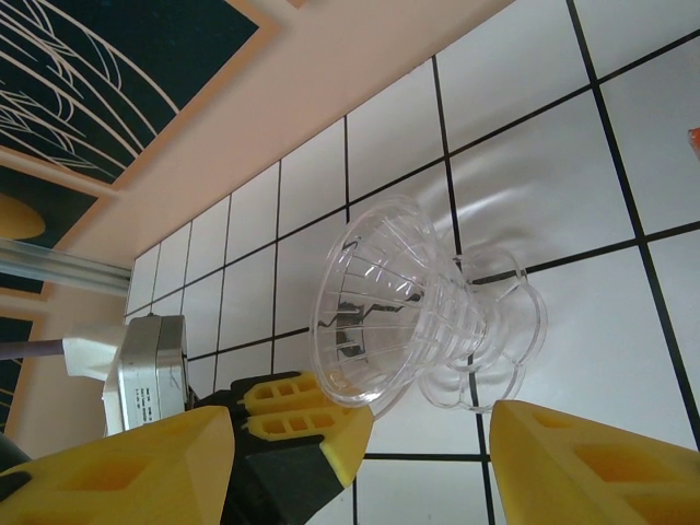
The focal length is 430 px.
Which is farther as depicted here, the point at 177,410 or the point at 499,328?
the point at 499,328

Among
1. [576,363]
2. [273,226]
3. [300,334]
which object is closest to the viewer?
[576,363]

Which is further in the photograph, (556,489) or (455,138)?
(455,138)

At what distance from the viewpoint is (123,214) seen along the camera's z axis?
591 mm

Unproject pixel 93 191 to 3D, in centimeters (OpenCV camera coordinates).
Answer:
(-32.0, -9.4, 53.6)

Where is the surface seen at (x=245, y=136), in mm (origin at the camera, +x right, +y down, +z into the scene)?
(-107, -135, 444)

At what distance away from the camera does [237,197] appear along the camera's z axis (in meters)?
0.523

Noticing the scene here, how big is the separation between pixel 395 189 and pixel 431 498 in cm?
21.6

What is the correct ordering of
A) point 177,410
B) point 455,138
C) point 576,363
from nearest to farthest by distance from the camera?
1. point 177,410
2. point 576,363
3. point 455,138

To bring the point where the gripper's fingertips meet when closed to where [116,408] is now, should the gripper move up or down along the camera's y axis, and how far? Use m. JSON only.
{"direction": "down", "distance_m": 0.022}

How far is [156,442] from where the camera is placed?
2.87 inches

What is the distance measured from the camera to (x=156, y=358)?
17.1 centimetres

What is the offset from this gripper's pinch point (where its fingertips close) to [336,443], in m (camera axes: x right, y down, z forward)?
(-0.008, 0.048, 0.107)

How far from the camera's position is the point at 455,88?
323mm

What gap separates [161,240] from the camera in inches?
26.12

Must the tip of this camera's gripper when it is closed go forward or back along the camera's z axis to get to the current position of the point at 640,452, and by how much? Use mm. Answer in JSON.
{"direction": "back", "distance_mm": 26}

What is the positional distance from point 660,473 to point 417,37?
13.66 inches

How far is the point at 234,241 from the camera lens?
19.79 inches

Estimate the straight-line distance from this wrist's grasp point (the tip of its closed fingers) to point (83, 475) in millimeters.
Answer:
51

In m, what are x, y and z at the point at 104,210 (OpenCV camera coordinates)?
(-0.331, -0.076, 0.578)

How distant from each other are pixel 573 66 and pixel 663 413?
0.659ft

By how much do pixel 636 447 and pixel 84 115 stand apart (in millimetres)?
489

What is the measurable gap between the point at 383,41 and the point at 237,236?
265 millimetres

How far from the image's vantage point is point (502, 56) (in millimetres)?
300

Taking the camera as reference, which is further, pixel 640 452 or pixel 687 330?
pixel 687 330

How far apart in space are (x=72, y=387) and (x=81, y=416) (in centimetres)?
4.7

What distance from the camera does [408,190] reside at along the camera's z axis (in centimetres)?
33.1
